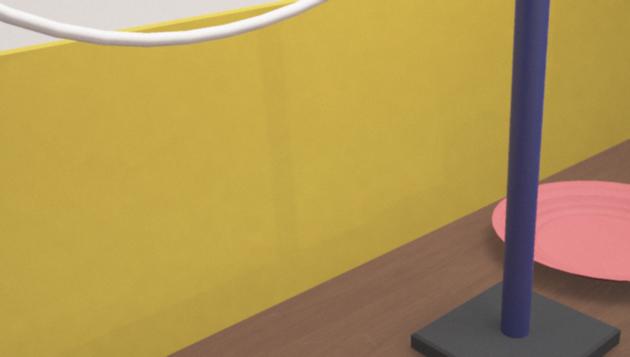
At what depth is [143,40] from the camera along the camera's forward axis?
26.9 cm

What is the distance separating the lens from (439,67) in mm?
900

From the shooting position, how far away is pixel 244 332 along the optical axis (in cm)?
55.7

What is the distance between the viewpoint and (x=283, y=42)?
740 millimetres

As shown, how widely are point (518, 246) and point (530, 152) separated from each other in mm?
67

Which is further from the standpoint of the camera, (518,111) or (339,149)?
(339,149)

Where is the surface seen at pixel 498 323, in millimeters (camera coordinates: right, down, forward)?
(135, 106, 521)

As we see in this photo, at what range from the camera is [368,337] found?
1.773ft

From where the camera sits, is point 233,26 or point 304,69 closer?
point 233,26

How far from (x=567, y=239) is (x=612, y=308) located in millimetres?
109

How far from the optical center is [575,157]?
116.4cm

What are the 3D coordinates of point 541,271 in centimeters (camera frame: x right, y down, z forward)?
(19.5, 8.0, 61.2)

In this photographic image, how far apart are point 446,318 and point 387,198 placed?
38.3cm

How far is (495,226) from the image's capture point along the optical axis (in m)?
0.64

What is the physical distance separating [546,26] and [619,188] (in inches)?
13.63

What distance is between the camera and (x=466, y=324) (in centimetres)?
52.2

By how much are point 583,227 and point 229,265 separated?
1.201 feet

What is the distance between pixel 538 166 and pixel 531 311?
0.436 ft

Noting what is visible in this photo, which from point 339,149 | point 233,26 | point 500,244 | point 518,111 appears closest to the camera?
point 233,26

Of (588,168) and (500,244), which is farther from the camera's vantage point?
(588,168)

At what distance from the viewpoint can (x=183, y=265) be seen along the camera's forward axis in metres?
0.74

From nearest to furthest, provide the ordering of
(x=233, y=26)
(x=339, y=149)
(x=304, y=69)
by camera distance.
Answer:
(x=233, y=26), (x=304, y=69), (x=339, y=149)

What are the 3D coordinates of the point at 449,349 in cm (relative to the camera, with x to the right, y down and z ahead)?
(9.4, 12.0, 49.5)
